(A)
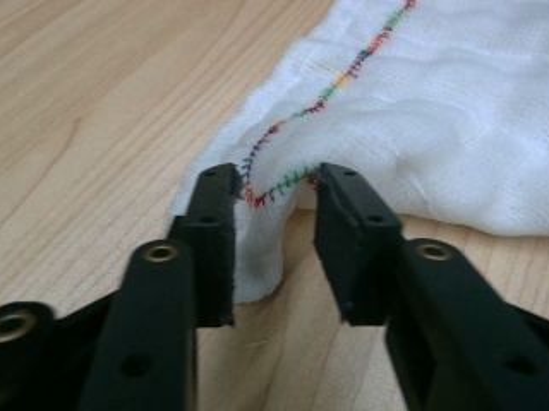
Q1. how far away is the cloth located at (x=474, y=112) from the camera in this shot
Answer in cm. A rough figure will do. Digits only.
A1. 13

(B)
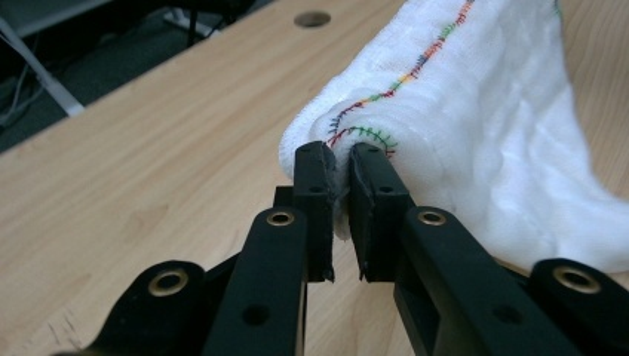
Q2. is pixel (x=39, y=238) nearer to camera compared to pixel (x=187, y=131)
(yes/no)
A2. Yes

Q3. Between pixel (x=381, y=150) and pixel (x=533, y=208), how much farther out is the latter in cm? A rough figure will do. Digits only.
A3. 8

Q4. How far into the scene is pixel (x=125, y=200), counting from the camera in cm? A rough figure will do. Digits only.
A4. 25

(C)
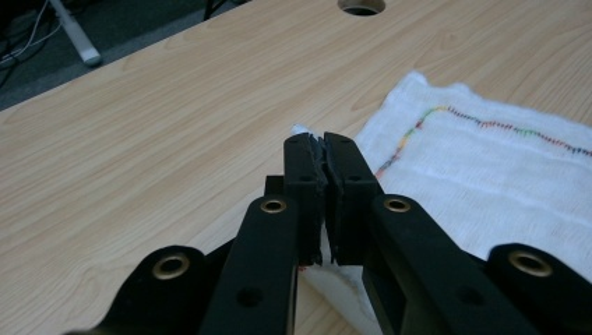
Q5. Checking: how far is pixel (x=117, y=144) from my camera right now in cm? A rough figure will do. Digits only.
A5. 21

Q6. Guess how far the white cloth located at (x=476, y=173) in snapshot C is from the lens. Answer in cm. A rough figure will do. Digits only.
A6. 19

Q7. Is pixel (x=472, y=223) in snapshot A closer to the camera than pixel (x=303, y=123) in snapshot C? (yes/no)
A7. Yes

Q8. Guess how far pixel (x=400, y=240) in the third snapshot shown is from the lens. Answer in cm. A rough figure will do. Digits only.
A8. 6

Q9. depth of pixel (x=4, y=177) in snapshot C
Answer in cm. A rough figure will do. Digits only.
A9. 20

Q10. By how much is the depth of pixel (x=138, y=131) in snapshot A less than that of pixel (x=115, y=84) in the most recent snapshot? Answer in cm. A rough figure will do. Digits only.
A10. 11

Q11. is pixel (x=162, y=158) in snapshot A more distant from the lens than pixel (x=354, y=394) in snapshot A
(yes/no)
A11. Yes

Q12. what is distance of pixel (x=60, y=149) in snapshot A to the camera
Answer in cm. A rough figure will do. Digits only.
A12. 14

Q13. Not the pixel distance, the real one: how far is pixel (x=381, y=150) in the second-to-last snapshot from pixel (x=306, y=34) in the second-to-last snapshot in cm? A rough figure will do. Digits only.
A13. 35

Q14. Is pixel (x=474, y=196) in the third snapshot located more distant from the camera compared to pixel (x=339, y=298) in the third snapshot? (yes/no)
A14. Yes

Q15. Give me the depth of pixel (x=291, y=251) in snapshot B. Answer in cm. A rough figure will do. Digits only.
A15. 6

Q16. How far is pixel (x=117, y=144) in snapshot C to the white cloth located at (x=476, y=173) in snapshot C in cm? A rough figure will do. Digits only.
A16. 24

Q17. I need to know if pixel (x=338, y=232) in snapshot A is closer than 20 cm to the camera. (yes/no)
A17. Yes

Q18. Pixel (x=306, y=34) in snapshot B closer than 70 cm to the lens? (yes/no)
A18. Yes

